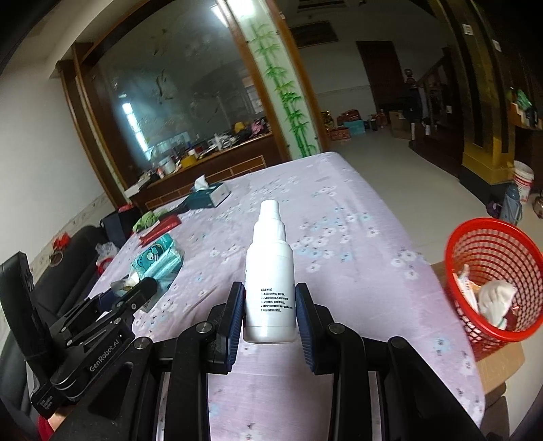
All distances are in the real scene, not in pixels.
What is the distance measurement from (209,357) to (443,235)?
1622 mm

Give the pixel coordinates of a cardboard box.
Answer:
(499, 369)

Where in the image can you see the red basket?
[495,271]

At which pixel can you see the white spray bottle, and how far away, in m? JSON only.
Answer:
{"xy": [269, 271], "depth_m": 0.110}

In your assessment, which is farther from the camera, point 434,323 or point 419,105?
point 419,105

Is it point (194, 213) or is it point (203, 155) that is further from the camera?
point (203, 155)

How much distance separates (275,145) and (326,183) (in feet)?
2.41

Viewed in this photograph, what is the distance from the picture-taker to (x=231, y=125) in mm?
1196

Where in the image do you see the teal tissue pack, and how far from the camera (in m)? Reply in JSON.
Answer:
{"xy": [156, 261], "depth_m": 0.180}

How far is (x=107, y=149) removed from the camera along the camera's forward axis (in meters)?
1.19

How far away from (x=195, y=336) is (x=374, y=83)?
5130 millimetres

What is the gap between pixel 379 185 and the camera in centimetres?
187.5

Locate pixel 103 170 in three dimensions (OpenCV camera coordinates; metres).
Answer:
(-1.438, -0.559, 1.347)

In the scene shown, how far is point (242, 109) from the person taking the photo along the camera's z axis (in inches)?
44.59

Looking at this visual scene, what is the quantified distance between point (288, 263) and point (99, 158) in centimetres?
200.4

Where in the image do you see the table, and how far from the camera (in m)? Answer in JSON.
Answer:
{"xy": [339, 237], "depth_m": 0.342}

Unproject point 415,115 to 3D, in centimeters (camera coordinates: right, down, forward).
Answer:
(212.3, -169.6, 205.9)

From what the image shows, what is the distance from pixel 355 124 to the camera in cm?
352.3

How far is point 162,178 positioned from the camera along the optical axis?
1.26 m

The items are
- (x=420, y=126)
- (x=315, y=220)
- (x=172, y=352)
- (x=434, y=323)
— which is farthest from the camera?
(x=420, y=126)

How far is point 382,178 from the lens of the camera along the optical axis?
77.79 inches

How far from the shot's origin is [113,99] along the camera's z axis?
1088 mm
